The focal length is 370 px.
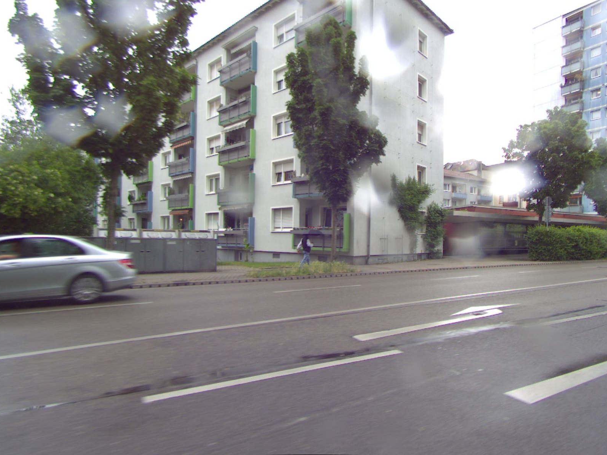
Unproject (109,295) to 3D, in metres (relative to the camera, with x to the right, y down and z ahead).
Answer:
(-4.35, 1.46, 8.48)

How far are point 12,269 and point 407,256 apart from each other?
19.6 meters

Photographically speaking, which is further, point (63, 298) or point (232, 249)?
point (232, 249)

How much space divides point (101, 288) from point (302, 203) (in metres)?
14.5

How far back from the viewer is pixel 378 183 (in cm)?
2036

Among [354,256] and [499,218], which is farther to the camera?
[499,218]

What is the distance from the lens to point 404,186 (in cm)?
2220

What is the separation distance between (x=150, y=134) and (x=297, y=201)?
10537 millimetres

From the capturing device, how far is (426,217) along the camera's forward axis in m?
23.9

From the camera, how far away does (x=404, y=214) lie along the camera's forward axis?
2203cm

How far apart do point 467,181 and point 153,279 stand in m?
73.3

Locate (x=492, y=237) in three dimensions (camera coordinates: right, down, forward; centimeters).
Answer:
(1555, 77, 3019)

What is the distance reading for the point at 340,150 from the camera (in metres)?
17.0

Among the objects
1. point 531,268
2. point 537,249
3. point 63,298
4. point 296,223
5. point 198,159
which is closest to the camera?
point 63,298

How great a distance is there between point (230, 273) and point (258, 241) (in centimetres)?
1072

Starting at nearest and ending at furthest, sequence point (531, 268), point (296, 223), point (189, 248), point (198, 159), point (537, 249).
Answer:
point (189, 248) → point (531, 268) → point (296, 223) → point (537, 249) → point (198, 159)

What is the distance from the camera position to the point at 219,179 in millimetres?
27071

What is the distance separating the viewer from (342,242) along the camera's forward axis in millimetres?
18540

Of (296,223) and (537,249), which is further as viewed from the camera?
(537,249)

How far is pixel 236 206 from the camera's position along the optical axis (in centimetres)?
2734

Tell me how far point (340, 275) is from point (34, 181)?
16.0m

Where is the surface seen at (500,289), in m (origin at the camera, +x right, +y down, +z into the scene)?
(5.15, 1.55, 9.59)

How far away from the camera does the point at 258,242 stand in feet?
78.4
